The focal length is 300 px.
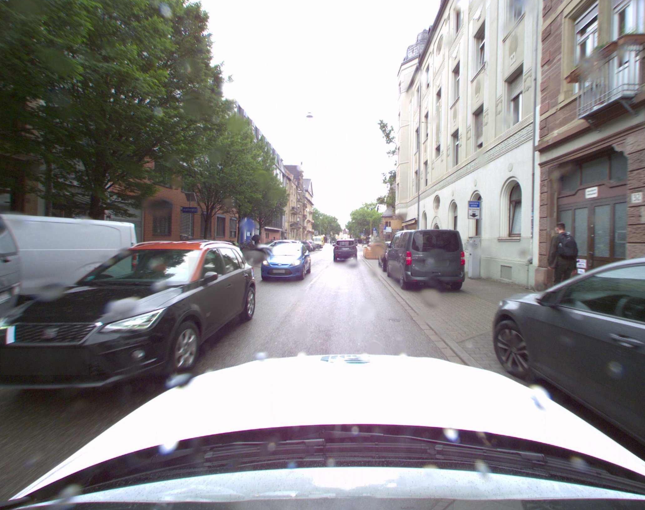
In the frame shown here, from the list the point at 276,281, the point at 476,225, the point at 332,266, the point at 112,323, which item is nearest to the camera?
the point at 112,323

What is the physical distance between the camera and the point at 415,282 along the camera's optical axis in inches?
355

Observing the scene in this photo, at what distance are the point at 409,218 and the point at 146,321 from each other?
26446mm

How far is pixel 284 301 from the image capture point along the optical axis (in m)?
7.82

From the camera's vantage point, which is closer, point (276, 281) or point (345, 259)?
point (276, 281)

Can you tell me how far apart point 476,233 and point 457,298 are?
24.5ft

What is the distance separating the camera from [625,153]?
18.6ft

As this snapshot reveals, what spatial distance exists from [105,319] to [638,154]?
8.81 metres

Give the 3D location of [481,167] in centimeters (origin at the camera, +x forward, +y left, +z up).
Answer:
(1255, -684, 373)

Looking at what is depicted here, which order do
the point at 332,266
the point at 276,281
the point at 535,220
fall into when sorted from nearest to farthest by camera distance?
the point at 535,220 → the point at 276,281 → the point at 332,266

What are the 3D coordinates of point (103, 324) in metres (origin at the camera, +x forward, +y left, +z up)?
(2.98, 2.03, -0.63)

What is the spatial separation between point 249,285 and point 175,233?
896 inches

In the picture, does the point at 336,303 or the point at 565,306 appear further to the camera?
the point at 336,303

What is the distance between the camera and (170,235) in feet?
82.8

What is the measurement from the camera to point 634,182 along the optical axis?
216 inches

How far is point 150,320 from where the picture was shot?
3254mm

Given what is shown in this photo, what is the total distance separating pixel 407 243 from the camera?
903 cm

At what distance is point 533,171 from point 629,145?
319 cm

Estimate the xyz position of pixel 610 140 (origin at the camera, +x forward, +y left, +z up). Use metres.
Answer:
(6.03, -6.16, 2.41)

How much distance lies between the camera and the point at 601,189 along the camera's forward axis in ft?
21.3

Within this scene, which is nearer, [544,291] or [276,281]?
[544,291]

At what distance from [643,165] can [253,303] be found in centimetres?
798

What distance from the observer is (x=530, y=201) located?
9097 millimetres
